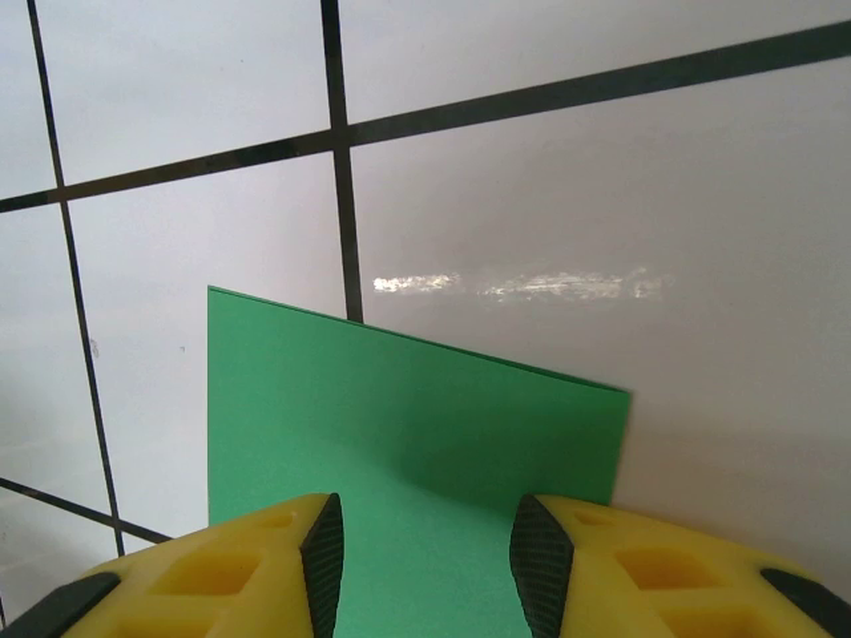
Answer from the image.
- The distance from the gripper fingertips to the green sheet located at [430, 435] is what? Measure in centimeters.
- The gap is 1.5 cm.
